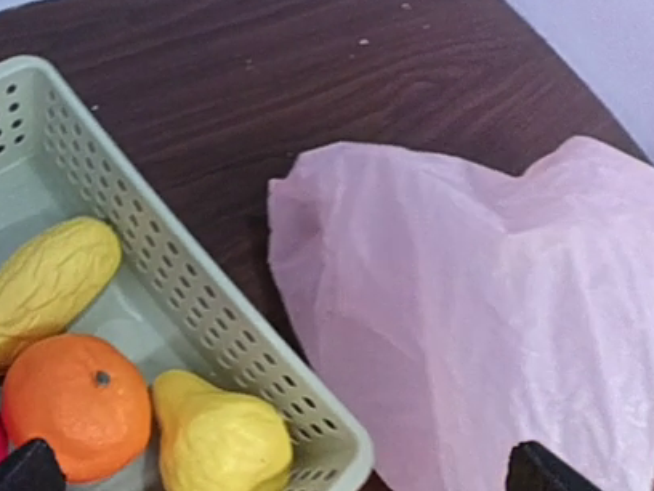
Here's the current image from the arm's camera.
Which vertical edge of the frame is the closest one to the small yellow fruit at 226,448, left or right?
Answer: Left
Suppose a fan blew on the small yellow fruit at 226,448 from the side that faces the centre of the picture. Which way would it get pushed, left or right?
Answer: Left
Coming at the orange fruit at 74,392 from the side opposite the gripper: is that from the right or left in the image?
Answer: Left
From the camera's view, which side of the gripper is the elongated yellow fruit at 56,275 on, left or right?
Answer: Left
